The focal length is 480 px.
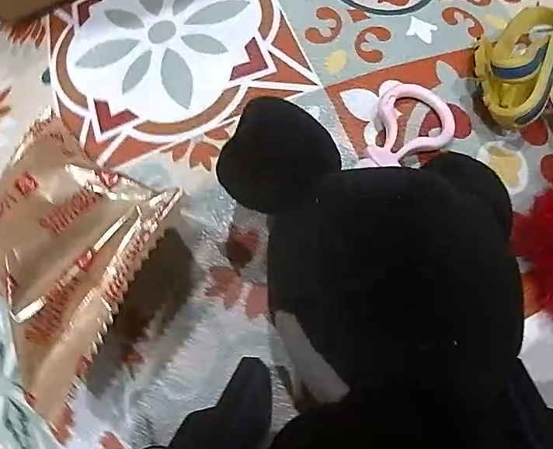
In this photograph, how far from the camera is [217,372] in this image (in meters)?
0.136

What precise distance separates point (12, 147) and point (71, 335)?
9.1 centimetres

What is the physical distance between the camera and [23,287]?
107mm

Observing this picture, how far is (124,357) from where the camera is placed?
13.7 cm

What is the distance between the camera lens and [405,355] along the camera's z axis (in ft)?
0.272

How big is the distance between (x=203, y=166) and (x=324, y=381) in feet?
0.294

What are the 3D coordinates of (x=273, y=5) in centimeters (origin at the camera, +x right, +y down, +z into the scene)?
(-0.5, -8.6, 17.5)

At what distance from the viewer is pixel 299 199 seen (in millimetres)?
105

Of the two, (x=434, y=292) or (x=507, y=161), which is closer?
(x=434, y=292)

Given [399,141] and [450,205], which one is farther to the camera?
[399,141]

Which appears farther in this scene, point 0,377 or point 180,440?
point 0,377

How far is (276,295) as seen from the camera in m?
0.100

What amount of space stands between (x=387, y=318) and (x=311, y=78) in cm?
10.5

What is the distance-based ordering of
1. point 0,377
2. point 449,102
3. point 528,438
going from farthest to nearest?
point 449,102
point 0,377
point 528,438

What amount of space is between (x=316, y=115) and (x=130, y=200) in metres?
0.071

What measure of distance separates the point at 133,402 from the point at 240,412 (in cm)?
5.7

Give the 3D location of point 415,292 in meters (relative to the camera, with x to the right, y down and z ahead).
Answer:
(0.026, 0.013, 0.087)

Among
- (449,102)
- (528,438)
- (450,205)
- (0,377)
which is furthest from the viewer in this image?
(449,102)

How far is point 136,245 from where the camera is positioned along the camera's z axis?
4.47 inches

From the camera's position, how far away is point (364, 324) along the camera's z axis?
86mm

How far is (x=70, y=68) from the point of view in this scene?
0.168 meters

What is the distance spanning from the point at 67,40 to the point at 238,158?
11.7cm

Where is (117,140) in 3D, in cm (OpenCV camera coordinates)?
(-5.6, -2.9, 15.9)
